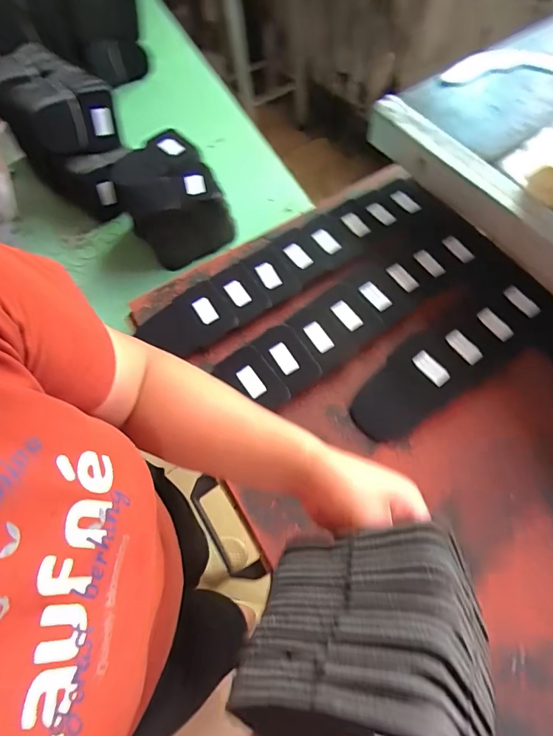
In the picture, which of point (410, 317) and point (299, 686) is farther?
point (410, 317)

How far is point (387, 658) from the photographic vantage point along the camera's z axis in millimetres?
219

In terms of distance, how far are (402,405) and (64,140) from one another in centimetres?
71.4

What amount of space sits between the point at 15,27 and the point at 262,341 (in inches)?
32.34

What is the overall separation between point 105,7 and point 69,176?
0.378m

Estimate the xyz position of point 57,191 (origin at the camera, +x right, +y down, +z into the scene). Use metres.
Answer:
(-0.416, -0.337, 0.803)

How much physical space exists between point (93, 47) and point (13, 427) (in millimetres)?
1025

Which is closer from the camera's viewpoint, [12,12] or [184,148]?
[184,148]

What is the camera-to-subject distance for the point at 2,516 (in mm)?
220

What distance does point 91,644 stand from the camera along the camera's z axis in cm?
24.6

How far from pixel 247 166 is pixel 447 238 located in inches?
17.04

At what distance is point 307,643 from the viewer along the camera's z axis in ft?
0.840

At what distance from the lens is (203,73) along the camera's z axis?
0.986 m

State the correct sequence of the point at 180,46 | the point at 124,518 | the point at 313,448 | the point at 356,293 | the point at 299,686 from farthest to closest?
the point at 180,46 > the point at 356,293 > the point at 313,448 > the point at 124,518 > the point at 299,686

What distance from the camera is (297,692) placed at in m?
0.235

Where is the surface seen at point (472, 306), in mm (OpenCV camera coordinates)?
(263, -83, 571)

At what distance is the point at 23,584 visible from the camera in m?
0.221

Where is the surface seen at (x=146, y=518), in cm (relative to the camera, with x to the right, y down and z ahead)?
(-9.4, 10.9, 30.4)

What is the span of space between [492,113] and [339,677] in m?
0.680

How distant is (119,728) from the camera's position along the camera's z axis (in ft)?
0.861

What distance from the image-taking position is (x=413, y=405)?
1.707 ft

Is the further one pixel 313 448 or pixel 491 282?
pixel 491 282

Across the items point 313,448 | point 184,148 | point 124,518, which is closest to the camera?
point 124,518
